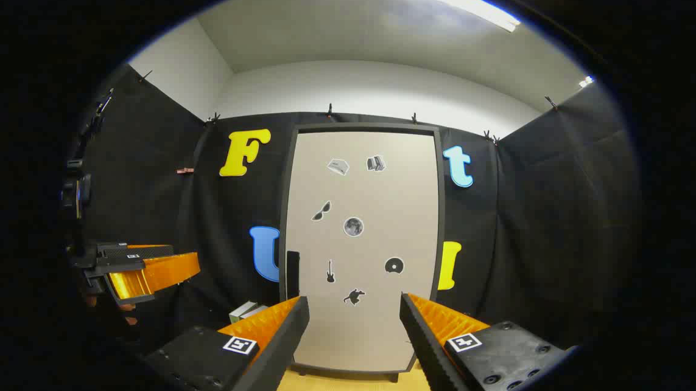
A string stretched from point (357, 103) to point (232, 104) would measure 99.3 cm.
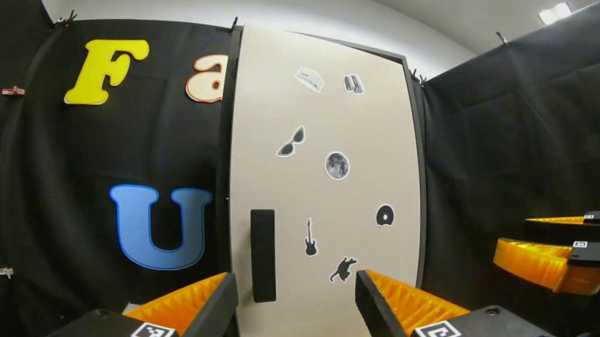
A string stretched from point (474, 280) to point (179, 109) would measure 145.2 cm.
